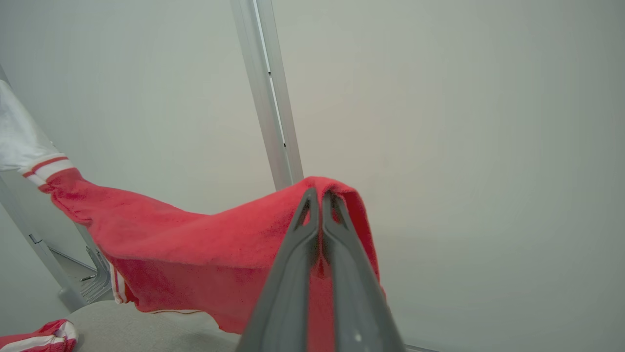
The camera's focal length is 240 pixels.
(1) How far away does point x=126, y=148 sit from the point where this was shot?
A. 15.1 inches
B. 26.9 inches
Solution: B. 26.9 inches
(2) Checking: how far is point x=562, y=278 from point x=126, y=148?
A. 21.4 inches
B. 11.0 inches
C. 41.7 inches
D. 5.6 inches
Solution: C. 41.7 inches
(3) How far is point x=403, y=128 to point x=112, y=330?
A. 12.4 inches
B. 27.2 inches
C. 59.5 inches
D. 5.7 inches
Solution: B. 27.2 inches
(4) Give me the depth of point x=112, y=330.
A. 6.4 inches
B. 13.0 inches
C. 9.1 inches
D. 18.4 inches
Solution: D. 18.4 inches
(5) Let me know whether point x=419, y=154 is farther from the camera than 8 inches.
A. Yes
B. No
Solution: A. Yes
(6) what's the real distance point x=53, y=336 to point x=419, y=154
A. 14.1 inches
B. 30.5 inches
Solution: B. 30.5 inches
(7) Could you estimate how far point x=447, y=161 is from the camera?
A. 10.0 inches
B. 25.9 inches
C. 16.1 inches
Solution: C. 16.1 inches
